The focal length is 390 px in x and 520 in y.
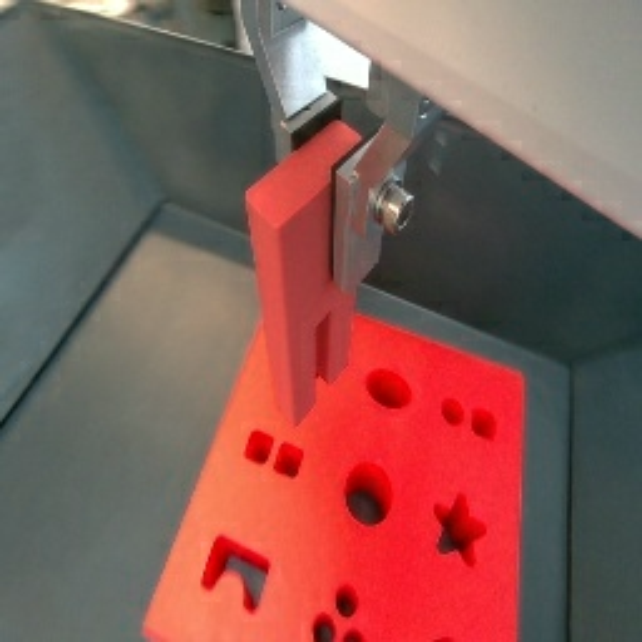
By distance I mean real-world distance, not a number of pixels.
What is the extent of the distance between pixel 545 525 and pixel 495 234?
19.5 centimetres

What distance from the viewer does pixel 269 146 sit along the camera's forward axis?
398 mm

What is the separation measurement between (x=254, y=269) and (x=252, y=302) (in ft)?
0.116

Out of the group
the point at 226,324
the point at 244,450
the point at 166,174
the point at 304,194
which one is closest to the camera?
the point at 304,194

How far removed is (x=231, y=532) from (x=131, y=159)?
1.200 ft

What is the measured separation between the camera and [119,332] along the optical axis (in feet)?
1.344

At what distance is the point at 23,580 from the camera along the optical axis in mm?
307

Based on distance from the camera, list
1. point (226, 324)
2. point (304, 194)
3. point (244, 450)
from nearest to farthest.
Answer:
point (304, 194)
point (244, 450)
point (226, 324)

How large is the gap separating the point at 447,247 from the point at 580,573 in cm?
23.1

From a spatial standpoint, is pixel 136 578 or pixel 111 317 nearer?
pixel 136 578

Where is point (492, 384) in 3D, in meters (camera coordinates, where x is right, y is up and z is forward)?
(0.151, -0.041, 0.329)

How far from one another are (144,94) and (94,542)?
0.339 metres

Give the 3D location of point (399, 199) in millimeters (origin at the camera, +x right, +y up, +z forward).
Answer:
(25, 27, 114)

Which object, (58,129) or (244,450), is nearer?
(244,450)

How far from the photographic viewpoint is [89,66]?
17.15 inches

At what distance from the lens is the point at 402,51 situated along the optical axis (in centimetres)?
7.5

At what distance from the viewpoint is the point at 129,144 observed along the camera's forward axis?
18.59 inches

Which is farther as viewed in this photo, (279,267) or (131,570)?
(131,570)

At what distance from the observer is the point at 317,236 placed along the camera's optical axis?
128 millimetres

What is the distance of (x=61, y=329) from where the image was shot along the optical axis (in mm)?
402

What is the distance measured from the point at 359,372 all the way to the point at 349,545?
0.346 ft

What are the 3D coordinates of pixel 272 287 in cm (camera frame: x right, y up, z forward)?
(-1.4, 0.9, 13.2)

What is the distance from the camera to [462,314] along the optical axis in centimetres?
41.2
